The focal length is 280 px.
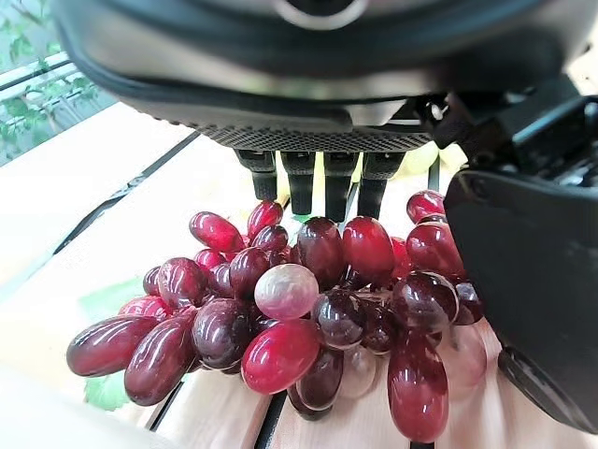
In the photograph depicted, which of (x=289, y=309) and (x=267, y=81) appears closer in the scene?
(x=267, y=81)

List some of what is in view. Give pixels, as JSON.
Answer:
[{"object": "red grapes", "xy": [300, 317]}]

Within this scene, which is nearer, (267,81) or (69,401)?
(267,81)

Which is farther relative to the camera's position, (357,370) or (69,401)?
(69,401)

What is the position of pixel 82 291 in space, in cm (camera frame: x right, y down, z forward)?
(-15.3, 3.8, 18.6)

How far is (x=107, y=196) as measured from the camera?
26.7 centimetres

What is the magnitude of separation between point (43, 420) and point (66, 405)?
0.036ft

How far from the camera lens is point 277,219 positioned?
156 mm

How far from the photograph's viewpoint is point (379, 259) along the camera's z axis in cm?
11.0

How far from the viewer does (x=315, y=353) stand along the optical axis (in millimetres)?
91

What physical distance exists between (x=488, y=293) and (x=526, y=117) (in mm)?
42

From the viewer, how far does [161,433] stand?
12.0cm

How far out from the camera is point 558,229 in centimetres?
5.2

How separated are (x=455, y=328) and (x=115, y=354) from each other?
0.126 m

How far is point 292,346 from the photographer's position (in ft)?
0.277

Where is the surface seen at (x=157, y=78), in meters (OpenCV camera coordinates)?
(-0.029, -0.029, 0.053)

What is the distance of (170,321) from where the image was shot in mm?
99

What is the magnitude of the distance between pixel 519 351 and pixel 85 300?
22.5cm
